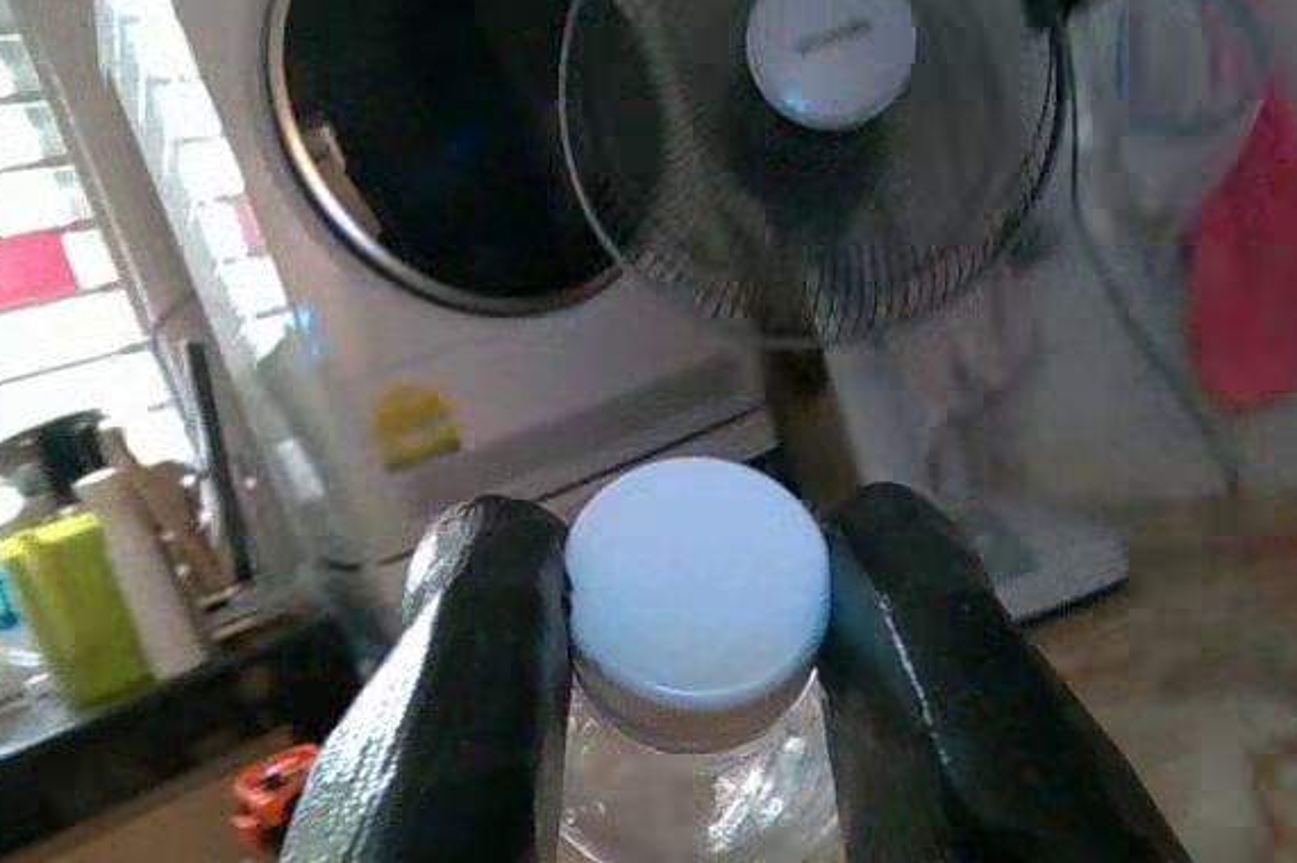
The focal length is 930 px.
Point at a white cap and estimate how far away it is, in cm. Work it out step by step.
Position in the image: (698, 562)
Edges: (698, 459), (698, 750)
Span in pixels = 750 - 459 = 291 px
True span: about 3.0 cm
Depth = focal length * true span / span in pixels = 930 * 3.0 / 291 = 9.6 cm
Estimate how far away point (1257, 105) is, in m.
0.68
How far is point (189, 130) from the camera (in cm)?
91.1
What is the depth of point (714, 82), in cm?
57.5
